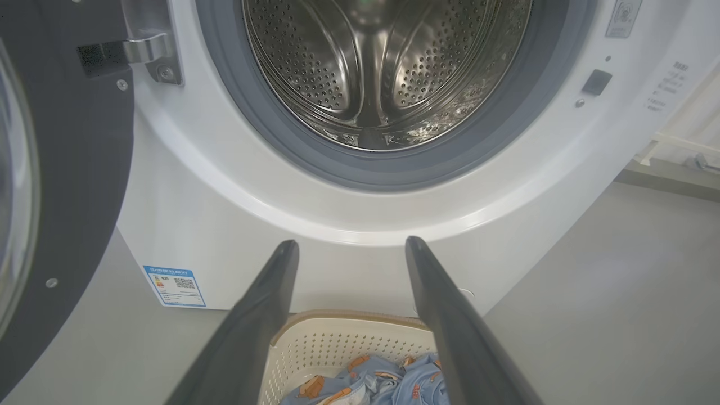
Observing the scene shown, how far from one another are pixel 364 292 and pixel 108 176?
0.351 metres

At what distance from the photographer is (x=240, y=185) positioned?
31.3cm

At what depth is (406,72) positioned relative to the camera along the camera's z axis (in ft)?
1.774

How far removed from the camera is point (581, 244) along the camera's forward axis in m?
0.833

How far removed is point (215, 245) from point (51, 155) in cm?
21.2

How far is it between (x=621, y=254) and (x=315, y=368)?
0.971m

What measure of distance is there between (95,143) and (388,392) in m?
0.394

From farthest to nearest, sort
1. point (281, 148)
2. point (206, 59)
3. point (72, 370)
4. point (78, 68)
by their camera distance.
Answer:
1. point (72, 370)
2. point (281, 148)
3. point (206, 59)
4. point (78, 68)

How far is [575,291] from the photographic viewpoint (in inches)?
26.49

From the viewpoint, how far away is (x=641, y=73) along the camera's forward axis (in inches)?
9.65

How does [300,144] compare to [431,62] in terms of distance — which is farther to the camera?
[431,62]

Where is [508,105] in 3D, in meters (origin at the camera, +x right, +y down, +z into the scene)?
(0.158, -0.097, 0.285)

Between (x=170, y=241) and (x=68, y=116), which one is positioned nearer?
(x=68, y=116)

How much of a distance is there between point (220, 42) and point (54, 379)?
1.630 feet

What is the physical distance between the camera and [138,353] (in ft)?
1.302

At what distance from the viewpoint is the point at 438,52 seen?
0.494 m

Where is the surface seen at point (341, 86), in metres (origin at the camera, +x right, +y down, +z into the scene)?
(-0.031, -0.233, 0.576)

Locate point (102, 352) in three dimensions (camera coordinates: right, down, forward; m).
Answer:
(-0.368, 0.224, 0.388)

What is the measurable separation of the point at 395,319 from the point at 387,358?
0.278 feet

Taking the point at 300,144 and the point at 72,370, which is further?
the point at 72,370

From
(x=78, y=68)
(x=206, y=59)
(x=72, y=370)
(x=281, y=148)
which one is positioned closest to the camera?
(x=78, y=68)

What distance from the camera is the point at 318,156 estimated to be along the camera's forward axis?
30.2cm

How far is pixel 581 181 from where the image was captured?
1.048 ft
